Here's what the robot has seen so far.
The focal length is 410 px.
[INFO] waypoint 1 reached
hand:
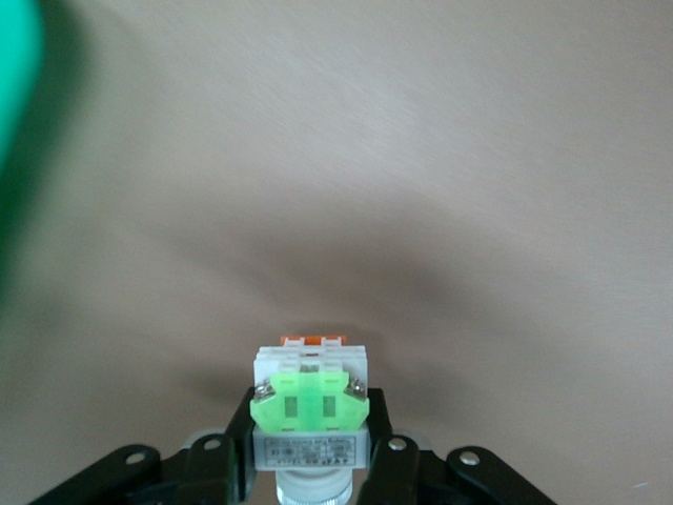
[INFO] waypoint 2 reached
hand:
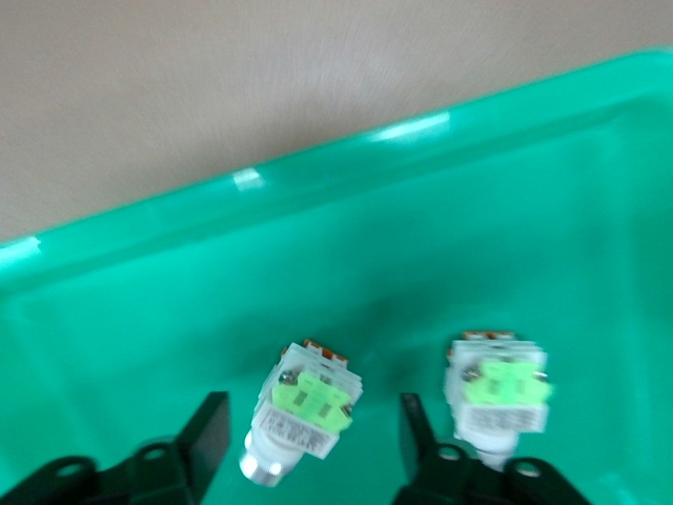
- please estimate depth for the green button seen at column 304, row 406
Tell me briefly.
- Maybe 16.2 cm.
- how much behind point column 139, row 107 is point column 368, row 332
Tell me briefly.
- 3.5 cm farther.
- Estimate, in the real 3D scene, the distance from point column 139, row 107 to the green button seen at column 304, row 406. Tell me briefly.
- Approximately 13.5 cm.
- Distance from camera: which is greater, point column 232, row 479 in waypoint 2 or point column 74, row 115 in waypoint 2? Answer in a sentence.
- Point column 232, row 479 in waypoint 2 is the farther one.
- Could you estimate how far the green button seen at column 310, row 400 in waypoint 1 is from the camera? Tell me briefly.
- Roughly 12.8 cm from the viewpoint.
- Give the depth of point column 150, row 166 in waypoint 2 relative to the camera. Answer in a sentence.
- It's about 16.6 cm away.
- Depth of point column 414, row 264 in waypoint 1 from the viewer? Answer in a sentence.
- Point column 414, row 264 in waypoint 1 sits about 17.8 cm away.
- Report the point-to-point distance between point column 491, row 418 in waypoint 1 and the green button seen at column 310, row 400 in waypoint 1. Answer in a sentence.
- I'd say 10.8 cm.
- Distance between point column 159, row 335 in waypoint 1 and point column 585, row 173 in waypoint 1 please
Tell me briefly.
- About 20.2 cm, straight-line.
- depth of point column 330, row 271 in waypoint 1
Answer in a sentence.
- It's about 18.1 cm away.
